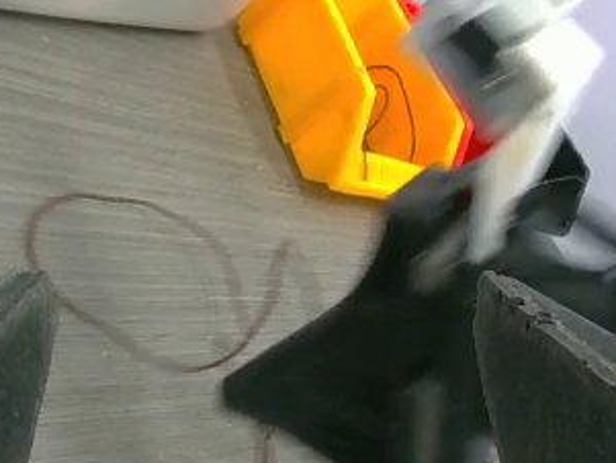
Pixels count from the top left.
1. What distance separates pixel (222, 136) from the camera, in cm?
49.2 centimetres, roughly.
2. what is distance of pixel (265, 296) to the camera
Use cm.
Looks like 43.7 centimetres.
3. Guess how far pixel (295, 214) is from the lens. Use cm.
Roughly 50.4 centimetres.
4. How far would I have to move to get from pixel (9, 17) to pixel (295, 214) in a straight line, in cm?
20.2 centimetres
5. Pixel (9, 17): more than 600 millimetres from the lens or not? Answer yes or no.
No.
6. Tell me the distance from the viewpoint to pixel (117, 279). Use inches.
Maybe 14.4 inches.
